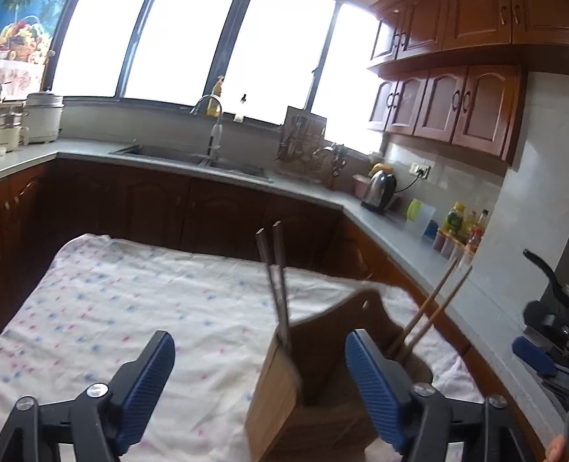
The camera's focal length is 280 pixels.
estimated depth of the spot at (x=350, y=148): 76.0 inches
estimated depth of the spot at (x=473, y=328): 20.1 inches
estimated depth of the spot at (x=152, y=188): 44.4 inches
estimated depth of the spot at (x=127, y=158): 41.7 inches
